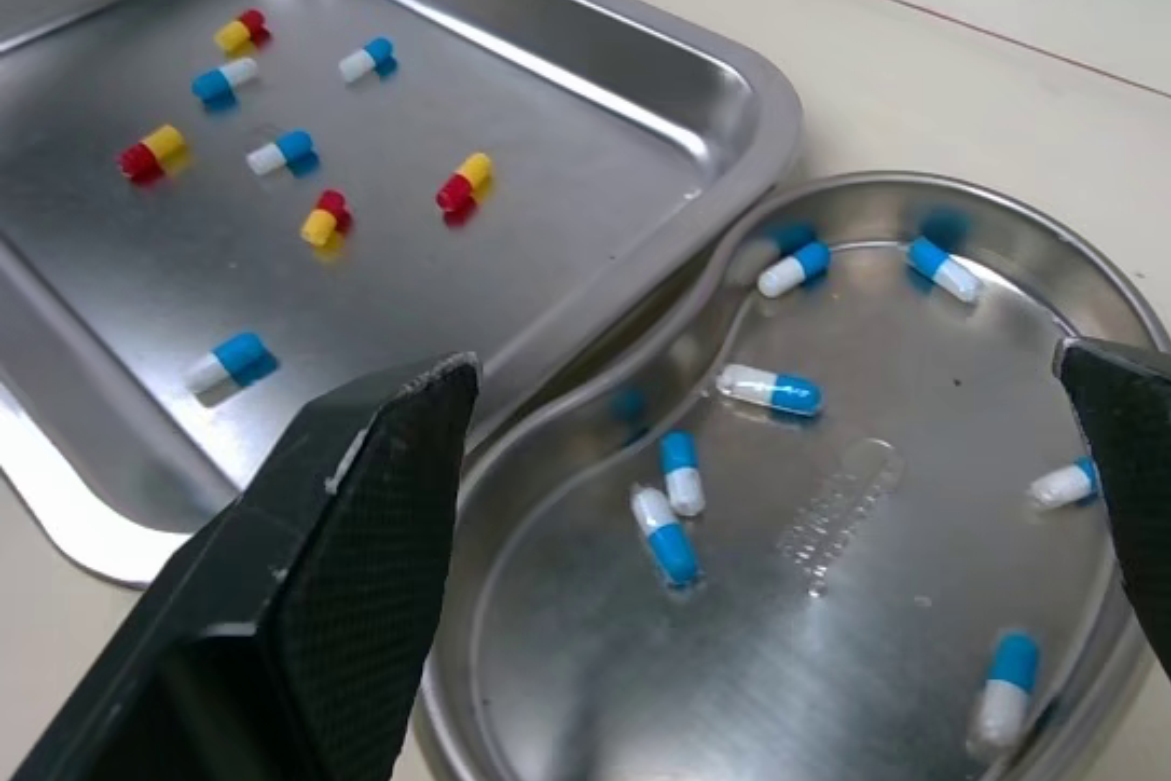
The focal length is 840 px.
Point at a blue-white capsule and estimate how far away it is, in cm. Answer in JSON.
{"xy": [928, 257], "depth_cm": 21.5}
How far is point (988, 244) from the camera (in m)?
0.211
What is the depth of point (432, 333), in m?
0.213
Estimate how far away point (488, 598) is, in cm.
16.4
